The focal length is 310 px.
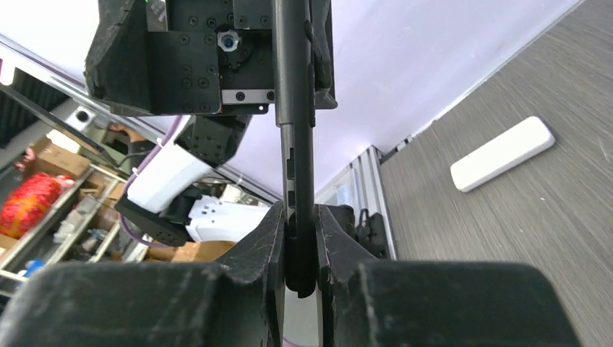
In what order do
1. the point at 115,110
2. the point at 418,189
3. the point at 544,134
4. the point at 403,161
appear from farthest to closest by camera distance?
1. the point at 403,161
2. the point at 418,189
3. the point at 544,134
4. the point at 115,110

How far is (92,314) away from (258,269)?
0.04 metres

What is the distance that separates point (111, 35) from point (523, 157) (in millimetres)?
460

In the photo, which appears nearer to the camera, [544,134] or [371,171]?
[544,134]

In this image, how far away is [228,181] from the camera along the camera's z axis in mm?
816

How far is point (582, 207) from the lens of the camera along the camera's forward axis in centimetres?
33.3

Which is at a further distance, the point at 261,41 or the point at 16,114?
the point at 16,114

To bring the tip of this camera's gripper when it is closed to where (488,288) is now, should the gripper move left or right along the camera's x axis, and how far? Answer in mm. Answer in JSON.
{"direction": "right", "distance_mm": 22}

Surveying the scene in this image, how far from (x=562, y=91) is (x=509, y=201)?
0.17m

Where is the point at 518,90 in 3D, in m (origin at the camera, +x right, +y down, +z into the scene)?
(0.328, -0.131, 0.483)

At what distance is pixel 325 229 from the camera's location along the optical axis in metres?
0.10

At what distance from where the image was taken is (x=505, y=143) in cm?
43.2

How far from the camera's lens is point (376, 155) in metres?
0.74

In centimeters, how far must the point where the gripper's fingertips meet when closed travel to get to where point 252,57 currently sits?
11.4

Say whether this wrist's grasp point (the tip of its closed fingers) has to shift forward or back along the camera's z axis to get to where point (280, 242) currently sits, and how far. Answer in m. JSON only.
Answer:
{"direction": "back", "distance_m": 0.053}

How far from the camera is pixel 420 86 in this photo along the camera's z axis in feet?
2.16

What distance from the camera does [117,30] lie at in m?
0.13

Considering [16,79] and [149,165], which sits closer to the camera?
[149,165]

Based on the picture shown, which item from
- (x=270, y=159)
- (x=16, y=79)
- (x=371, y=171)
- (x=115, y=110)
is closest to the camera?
(x=115, y=110)

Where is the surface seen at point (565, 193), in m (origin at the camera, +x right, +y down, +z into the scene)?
(0.294, 0.021, 0.353)

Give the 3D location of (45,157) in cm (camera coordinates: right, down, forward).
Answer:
(-285.6, -18.9, 336.4)

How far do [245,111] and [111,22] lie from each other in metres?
0.09

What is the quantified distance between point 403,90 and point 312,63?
605mm

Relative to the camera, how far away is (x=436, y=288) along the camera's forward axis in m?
0.03

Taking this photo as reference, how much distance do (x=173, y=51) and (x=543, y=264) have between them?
1.329 feet

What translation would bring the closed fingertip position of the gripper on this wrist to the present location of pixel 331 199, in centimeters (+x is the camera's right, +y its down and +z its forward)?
(6.1, 4.5, 63.5)

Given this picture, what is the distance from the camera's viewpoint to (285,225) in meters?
0.12
